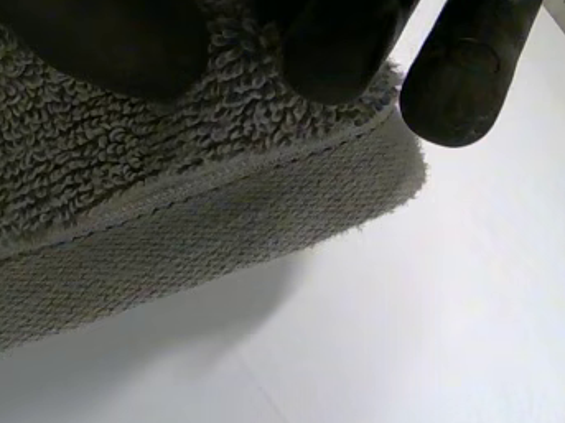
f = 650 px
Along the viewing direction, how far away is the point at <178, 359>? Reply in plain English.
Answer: 17.0 cm from the camera.
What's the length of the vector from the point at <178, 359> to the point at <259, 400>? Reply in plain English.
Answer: It's about 2.8 cm.
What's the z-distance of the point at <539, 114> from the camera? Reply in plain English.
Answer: 43.0 cm, roughly.
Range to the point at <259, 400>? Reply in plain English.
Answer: Around 18.4 cm.
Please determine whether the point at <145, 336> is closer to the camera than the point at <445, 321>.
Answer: Yes
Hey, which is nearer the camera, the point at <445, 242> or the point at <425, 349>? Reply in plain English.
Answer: Closer: the point at <425, 349>
